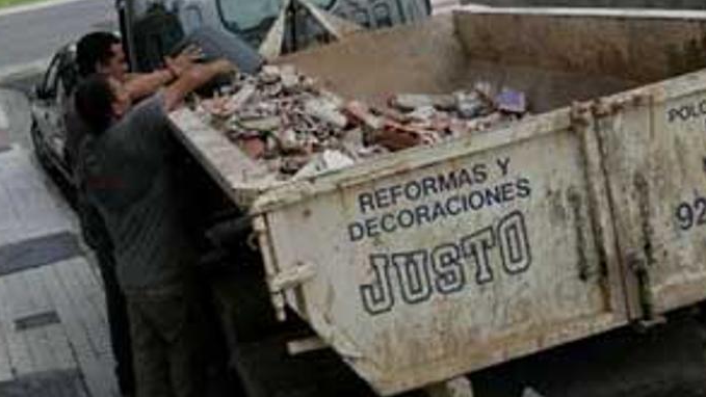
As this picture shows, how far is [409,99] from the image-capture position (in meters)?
8.10

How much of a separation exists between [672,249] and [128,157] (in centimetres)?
282

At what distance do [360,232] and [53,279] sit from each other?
7.99 m

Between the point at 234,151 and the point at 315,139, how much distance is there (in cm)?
57

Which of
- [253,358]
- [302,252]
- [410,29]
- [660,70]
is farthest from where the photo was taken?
[410,29]

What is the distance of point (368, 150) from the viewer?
20.7ft

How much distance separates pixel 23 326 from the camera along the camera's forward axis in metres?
11.2

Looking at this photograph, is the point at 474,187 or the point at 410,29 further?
the point at 410,29

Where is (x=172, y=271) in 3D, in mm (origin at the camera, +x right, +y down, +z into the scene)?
(-844, 342, 7272)

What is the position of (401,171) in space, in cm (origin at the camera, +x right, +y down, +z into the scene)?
(15, -8, 493)

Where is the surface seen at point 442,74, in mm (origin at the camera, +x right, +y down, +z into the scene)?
(517, -718, 9058)

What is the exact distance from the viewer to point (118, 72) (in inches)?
305

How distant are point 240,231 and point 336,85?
8.26 ft

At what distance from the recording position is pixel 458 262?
16.6 feet

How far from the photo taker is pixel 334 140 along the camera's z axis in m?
6.46

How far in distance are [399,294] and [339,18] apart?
17.5 ft

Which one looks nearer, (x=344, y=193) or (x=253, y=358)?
(x=344, y=193)

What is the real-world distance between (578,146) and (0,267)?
29.3 ft

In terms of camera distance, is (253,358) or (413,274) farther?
(253,358)

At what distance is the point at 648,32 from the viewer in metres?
7.03

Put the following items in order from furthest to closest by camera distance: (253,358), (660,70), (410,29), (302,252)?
1. (410,29)
2. (660,70)
3. (253,358)
4. (302,252)

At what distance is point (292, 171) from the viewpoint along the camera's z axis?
5848mm

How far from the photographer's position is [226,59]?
8395 millimetres
